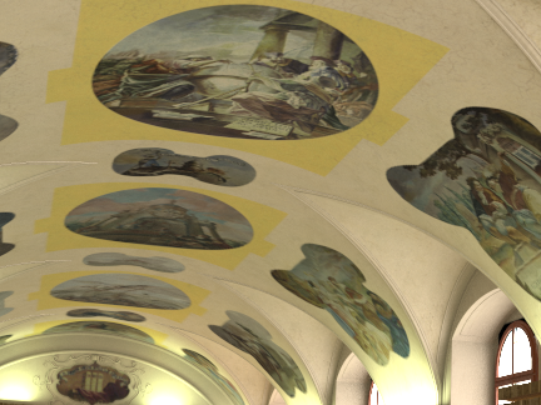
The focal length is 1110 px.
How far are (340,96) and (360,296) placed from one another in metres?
7.97

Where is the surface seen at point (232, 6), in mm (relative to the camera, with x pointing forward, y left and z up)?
(13014, 438, 2230)

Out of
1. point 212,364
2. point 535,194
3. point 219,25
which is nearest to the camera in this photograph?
point 219,25

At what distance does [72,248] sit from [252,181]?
6.87m

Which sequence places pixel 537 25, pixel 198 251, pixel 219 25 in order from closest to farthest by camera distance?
pixel 537 25, pixel 219 25, pixel 198 251

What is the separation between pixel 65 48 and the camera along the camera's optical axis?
1357 centimetres

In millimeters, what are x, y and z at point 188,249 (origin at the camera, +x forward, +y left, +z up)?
(24630, 1818, -1047)

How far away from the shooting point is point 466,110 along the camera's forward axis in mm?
14270

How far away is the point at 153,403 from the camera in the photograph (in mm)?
37267

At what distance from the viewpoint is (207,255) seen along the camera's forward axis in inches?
977

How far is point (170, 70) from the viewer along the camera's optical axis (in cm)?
1484

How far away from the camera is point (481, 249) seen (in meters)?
17.2

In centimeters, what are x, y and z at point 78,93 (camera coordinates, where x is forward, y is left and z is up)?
(1519, 259, 146)

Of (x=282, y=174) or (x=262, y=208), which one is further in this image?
(x=262, y=208)

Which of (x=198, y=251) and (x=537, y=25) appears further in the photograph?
(x=198, y=251)

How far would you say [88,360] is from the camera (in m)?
37.1

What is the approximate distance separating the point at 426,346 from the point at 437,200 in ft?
17.0

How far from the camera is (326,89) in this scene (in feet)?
49.3

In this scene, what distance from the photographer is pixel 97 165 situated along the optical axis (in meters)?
18.7

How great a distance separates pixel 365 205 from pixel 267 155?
1.91m

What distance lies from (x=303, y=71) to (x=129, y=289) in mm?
16208

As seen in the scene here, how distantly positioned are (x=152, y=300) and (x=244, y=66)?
17.0m

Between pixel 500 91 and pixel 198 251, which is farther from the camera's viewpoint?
pixel 198 251
